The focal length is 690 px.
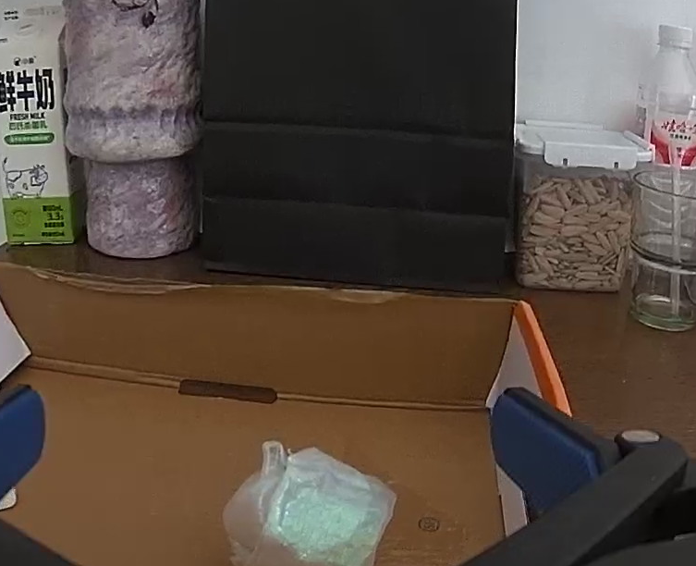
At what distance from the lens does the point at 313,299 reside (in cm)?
38.0

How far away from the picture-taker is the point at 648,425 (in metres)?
0.380

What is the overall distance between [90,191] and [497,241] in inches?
14.65

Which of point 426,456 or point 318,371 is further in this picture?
point 318,371

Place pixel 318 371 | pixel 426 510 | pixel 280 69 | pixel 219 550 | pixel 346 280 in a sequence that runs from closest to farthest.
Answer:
pixel 219 550 < pixel 426 510 < pixel 318 371 < pixel 280 69 < pixel 346 280

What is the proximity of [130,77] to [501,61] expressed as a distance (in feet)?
0.995

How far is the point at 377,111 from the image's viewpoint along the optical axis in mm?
532

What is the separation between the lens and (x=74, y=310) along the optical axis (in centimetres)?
39.8

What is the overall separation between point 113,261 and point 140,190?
0.072m

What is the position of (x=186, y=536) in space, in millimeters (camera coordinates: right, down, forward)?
(-71, 116, 292)

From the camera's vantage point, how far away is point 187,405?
0.391 metres

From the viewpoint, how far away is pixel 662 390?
0.417 metres

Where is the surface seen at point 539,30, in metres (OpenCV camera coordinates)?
(0.181, -0.228, 0.589)

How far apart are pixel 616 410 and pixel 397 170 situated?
0.256 m

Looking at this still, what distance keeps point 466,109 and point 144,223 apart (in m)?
0.303

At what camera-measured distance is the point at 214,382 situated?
408 mm

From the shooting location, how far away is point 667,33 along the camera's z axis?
0.543m

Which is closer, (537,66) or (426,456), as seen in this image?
(426,456)

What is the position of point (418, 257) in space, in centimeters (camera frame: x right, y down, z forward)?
(5.8, -2.0, 56.5)

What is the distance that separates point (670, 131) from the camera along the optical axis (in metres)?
0.549

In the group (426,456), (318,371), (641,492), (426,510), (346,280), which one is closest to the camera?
(641,492)

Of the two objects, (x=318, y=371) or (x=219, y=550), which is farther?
(x=318, y=371)

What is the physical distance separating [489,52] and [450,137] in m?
0.074
